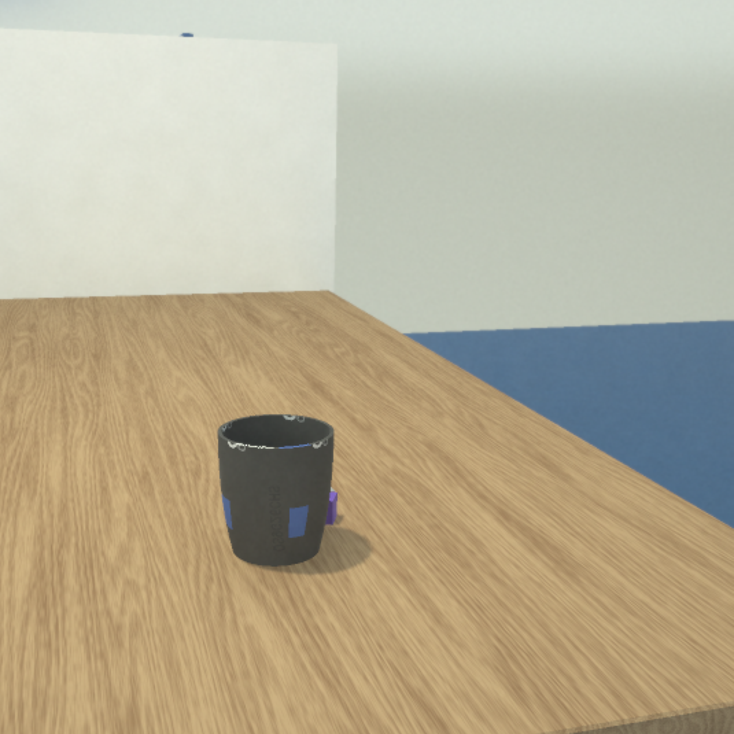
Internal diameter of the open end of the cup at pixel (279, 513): 84 millimetres
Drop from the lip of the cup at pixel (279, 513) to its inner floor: 93 millimetres
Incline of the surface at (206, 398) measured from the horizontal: 0°
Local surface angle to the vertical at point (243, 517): 8°
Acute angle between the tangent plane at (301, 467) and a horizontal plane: 88°
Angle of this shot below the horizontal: 13°
